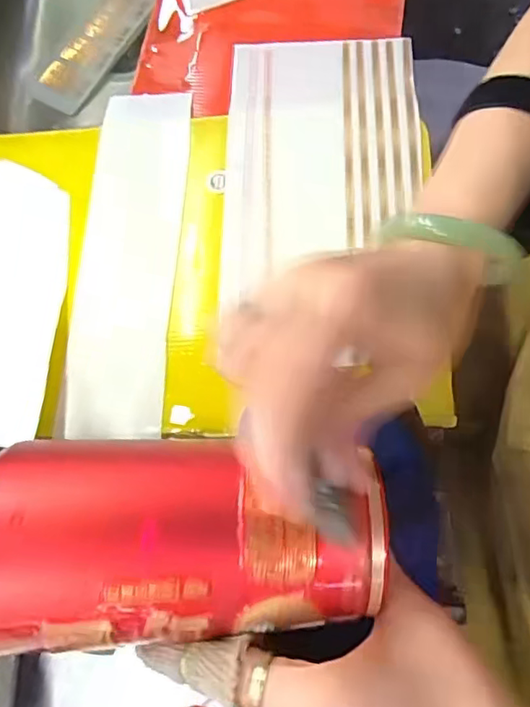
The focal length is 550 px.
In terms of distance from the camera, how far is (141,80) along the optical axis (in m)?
0.45

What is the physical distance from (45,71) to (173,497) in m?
0.57

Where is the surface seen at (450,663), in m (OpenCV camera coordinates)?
(0.074, 0.121, 0.222)

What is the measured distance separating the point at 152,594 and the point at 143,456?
60 millimetres

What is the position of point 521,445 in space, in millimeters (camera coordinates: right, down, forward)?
(161, 57, 334)

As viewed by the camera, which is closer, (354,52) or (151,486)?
(151,486)

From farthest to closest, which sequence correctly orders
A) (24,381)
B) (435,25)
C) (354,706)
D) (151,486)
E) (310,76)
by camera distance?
(435,25)
(310,76)
(24,381)
(151,486)
(354,706)

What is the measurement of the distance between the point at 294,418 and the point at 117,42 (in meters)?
0.58

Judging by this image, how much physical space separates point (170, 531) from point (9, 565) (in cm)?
6.2

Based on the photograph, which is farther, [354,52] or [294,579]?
[354,52]

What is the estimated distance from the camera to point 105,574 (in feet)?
0.73

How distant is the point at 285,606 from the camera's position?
232 millimetres

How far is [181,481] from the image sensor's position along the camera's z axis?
249 mm

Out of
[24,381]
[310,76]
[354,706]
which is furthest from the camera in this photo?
[310,76]

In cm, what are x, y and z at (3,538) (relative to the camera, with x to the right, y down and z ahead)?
(-10.2, 7.2, 23.6)

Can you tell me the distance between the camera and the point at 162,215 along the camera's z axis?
1.412 feet

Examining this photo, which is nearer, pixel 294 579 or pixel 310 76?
pixel 294 579

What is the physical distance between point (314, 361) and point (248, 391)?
0.093 ft

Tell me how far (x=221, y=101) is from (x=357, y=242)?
170 mm

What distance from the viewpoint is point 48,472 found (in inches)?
9.94

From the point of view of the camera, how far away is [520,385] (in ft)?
1.16

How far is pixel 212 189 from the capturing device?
405mm

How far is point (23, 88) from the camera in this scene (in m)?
0.61
